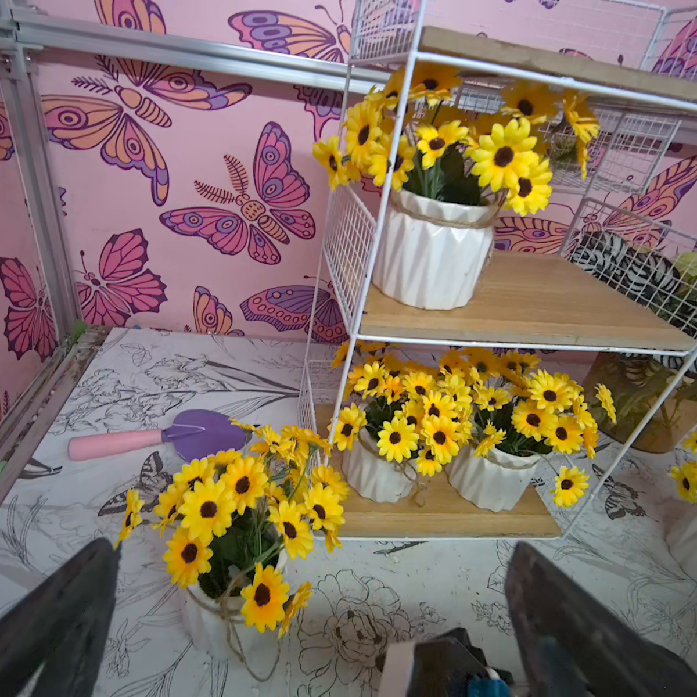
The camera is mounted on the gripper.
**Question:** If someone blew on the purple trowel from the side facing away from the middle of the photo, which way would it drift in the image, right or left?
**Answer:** Right

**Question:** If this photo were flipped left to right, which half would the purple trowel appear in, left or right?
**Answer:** Right

